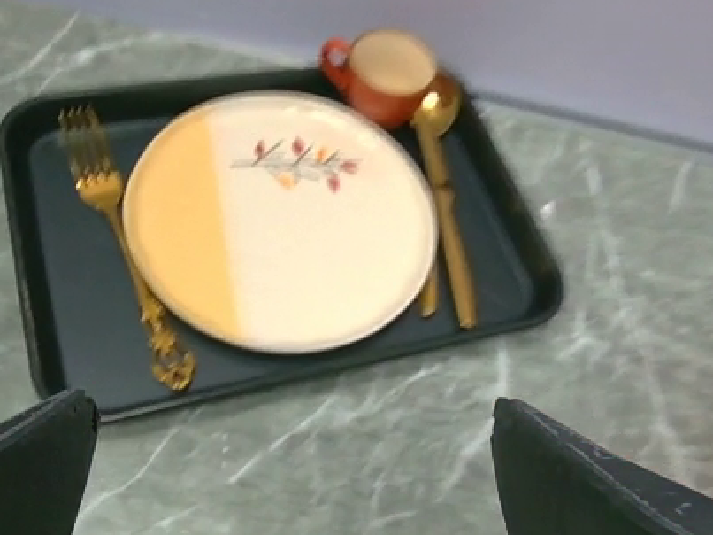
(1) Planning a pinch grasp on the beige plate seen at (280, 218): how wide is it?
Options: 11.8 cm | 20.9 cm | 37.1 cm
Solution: 20.9 cm
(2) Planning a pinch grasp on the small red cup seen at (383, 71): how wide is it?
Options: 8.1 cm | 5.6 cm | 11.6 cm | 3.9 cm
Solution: 8.1 cm
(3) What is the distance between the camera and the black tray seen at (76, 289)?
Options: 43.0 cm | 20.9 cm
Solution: 43.0 cm
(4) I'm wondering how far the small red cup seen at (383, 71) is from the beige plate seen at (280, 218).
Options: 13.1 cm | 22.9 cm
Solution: 13.1 cm
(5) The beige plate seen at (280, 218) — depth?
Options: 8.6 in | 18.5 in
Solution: 18.5 in
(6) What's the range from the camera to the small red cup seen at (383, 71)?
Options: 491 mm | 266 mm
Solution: 491 mm
